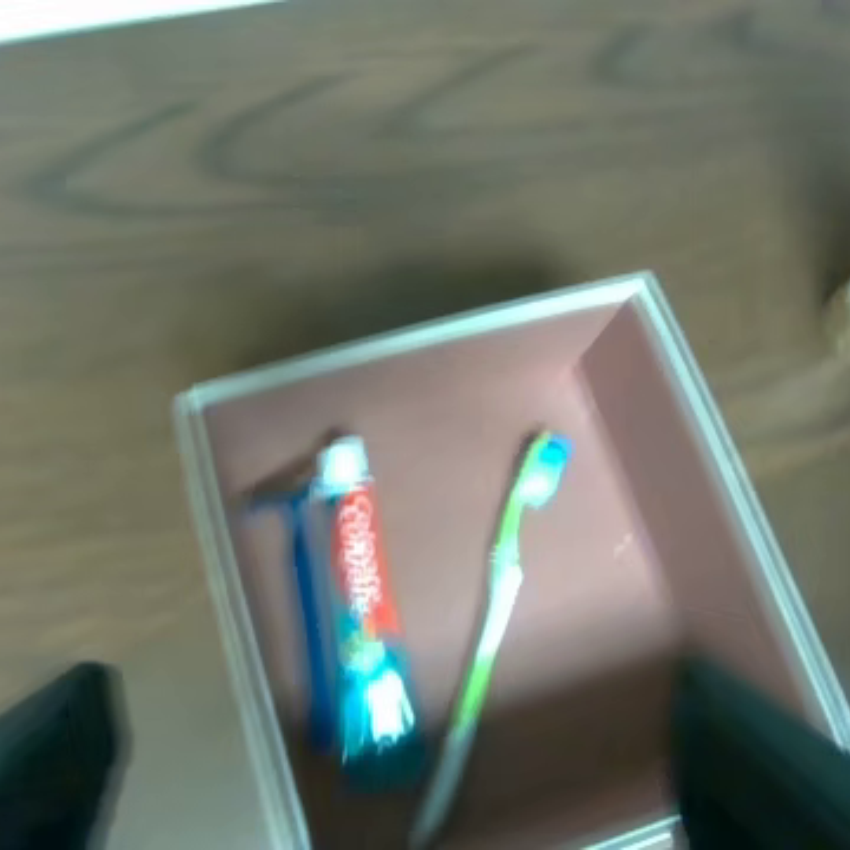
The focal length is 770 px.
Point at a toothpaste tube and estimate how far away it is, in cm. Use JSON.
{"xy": [381, 742], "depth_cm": 32.4}
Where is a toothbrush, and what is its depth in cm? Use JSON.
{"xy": [548, 449], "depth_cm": 37.3}
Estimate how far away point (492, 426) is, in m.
0.382
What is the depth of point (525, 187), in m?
0.431
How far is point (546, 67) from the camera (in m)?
0.459
